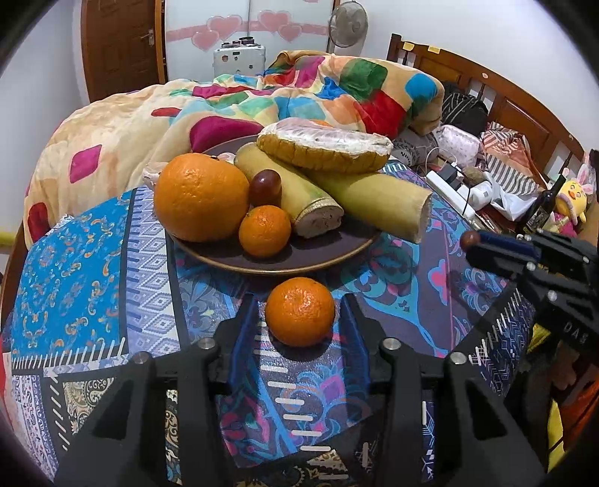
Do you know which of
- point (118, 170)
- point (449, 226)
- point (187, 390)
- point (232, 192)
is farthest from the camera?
point (118, 170)

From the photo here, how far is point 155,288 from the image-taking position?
0.136 metres

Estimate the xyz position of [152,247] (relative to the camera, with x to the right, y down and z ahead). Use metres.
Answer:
(-0.119, 0.004, 0.158)

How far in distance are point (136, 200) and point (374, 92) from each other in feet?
2.030

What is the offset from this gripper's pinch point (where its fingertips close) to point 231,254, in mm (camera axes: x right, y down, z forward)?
(-43, -27, 9)

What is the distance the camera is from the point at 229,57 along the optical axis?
3.693 ft

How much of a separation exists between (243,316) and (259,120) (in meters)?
0.435

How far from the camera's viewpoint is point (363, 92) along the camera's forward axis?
0.547 metres

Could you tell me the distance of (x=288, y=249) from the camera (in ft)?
0.496

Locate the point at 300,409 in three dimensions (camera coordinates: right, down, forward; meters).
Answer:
(0.000, 0.085, 0.095)

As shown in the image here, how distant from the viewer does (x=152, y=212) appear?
0.182 m

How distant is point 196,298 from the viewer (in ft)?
0.440

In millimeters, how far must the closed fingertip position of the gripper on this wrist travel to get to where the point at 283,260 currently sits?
27

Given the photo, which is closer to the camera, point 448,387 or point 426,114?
point 448,387

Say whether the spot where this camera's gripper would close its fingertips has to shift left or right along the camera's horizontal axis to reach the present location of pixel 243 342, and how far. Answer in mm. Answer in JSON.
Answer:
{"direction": "left", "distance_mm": 23}

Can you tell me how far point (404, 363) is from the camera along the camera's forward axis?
0.065 m

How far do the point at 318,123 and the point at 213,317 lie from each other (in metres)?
0.187

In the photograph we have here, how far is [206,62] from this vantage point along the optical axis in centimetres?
130.3

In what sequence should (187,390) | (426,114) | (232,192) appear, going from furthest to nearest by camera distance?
1. (426,114)
2. (232,192)
3. (187,390)

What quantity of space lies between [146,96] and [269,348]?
89.0 cm

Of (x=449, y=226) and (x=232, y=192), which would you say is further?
(x=449, y=226)

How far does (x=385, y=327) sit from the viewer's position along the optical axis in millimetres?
127

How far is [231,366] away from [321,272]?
0.306 ft

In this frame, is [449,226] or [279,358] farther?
[449,226]

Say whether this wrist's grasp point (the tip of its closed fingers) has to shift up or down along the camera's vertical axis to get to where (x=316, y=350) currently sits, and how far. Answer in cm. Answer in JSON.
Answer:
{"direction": "down", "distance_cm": 2.5}

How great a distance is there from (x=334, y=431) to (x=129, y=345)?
0.132 m

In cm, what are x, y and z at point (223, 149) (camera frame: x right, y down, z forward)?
(-8.4, -10.1, 22.8)
